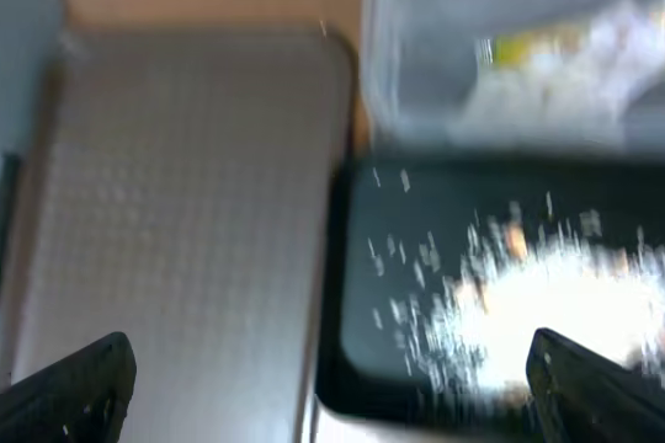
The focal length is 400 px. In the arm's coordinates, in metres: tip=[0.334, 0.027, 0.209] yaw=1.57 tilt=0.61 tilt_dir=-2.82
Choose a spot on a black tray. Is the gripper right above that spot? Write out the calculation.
Black tray: pixel (425, 308)
Going straight down, the gripper lands at: (385, 305)
Error right in the picture ≈ 0.029 m
Error up in the picture ≈ -0.002 m
Picture right, in the arm's axes = (cos(yaw), sin(yaw)) = (cos(1.57), sin(1.57)) = (0.001, 1.000)
Picture up, in the arm's axes = (-sin(yaw), cos(yaw)) = (-1.000, 0.001)
Move = error right · picture right + error up · picture up = 0.029 · (0.001, 1.000) + (-0.002) · (-1.000, 0.001) = (0.002, 0.029) m
Goal = tip + move = (0.334, 0.027) + (0.002, 0.029) = (0.336, 0.056) m
Distance to move = √(0.002² + 0.029²) = 0.029 m
Lined up (within 0.02 m)? 0.029 ≥ 0.02, so no
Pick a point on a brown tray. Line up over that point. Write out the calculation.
Brown tray: pixel (179, 209)
Going straight down, the gripper lands at: (385, 305)
Error right in the picture ≈ -0.175 m
Error up in the picture ≈ 0.078 m
Picture right, in the arm's axes = (cos(yaw), sin(yaw)) = (cos(1.57), sin(1.57)) = (0.001, 1.000)
Picture up, in the arm's axes = (-sin(yaw), cos(yaw)) = (-1.000, 0.001)
Move = error right · picture right + error up · picture up = -0.175 · (0.001, 1.000) + 0.078 · (-1.000, 0.001) = (-0.078, -0.175) m
Goal = tip + move = (0.334, 0.027) + (-0.078, -0.175) = (0.256, -0.148) m
Distance to move = √((-0.078)² + (-0.175)²) = 0.192 m
Already lined up (within 0.02 m)? 0.192 ≥ 0.02, so no
